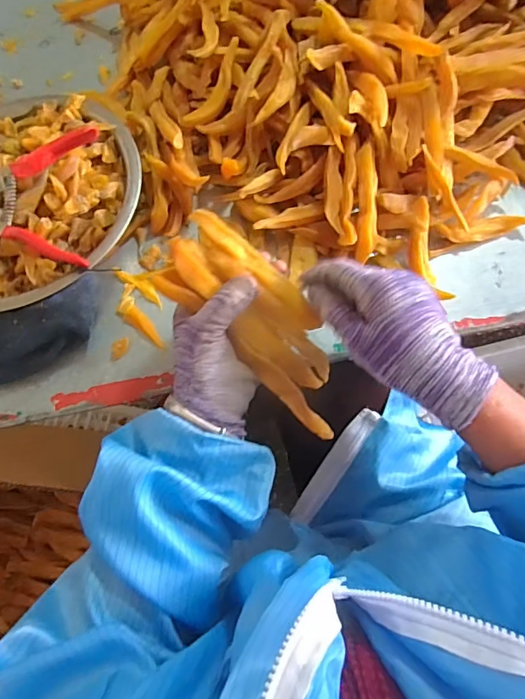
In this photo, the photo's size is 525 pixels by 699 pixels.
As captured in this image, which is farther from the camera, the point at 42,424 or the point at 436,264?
the point at 42,424

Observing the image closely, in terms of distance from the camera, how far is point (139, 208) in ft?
1.73

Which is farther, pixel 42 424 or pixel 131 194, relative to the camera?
pixel 42 424

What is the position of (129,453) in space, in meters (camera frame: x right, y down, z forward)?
(-0.101, 0.077, 0.369)

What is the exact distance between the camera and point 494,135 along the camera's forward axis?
516 millimetres

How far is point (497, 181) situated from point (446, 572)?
0.38m

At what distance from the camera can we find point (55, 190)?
0.44m

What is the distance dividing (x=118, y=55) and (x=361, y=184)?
381 mm

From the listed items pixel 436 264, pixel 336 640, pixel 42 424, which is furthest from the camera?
pixel 42 424

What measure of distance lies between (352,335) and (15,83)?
573 mm

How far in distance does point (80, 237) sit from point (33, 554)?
559mm

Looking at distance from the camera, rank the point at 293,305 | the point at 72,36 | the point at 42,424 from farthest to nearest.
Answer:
the point at 42,424 → the point at 72,36 → the point at 293,305

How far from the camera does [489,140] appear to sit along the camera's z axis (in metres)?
0.52

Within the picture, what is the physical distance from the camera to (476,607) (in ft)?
1.00

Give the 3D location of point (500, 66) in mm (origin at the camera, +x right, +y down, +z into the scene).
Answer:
(240, -287, 471)

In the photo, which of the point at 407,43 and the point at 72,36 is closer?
the point at 407,43

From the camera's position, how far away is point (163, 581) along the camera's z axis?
13.77 inches

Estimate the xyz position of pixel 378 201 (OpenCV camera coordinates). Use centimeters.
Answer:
(11.6, -15.1, 47.8)

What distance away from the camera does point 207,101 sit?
0.51 metres

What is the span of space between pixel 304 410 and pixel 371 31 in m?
0.39

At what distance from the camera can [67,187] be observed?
45.5 cm

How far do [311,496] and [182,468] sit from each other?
0.22 meters

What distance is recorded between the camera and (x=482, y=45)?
48.6 cm
